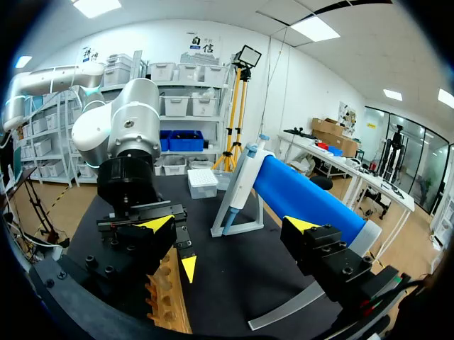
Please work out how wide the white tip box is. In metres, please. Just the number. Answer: 0.112
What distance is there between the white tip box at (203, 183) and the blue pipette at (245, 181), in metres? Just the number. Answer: 0.320
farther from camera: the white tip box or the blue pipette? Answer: white tip box
